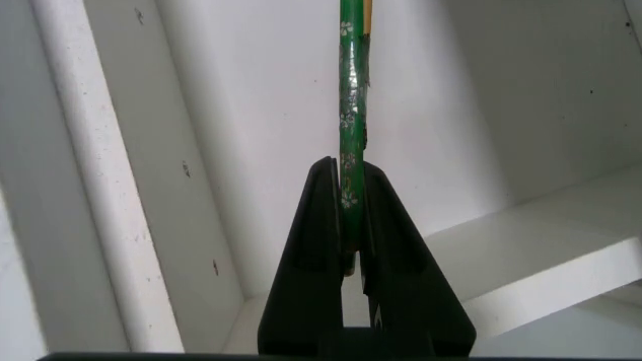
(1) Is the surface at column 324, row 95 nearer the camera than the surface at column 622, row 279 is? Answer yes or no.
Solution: no
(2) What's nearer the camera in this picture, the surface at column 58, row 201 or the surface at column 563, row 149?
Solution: the surface at column 58, row 201
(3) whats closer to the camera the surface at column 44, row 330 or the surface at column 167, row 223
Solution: the surface at column 44, row 330
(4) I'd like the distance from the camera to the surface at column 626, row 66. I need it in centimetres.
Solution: 29.9 centimetres
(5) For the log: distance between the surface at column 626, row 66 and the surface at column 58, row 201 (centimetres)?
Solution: 42.7 centimetres
